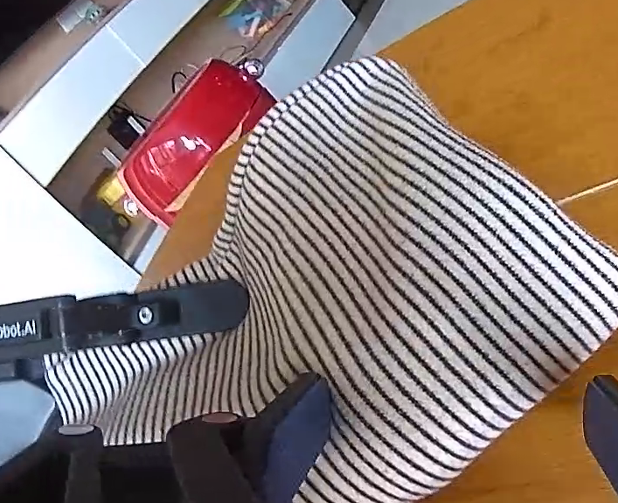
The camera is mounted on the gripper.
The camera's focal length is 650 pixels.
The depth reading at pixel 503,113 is 0.3 m.
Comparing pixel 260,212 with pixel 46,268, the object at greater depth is pixel 46,268.
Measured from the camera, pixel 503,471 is 0.2 m away.
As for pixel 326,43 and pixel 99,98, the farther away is pixel 326,43.
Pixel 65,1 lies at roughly 2.0 m from the camera.
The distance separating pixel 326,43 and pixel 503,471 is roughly 2.7 m.
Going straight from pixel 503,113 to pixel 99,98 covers 1.8 m.
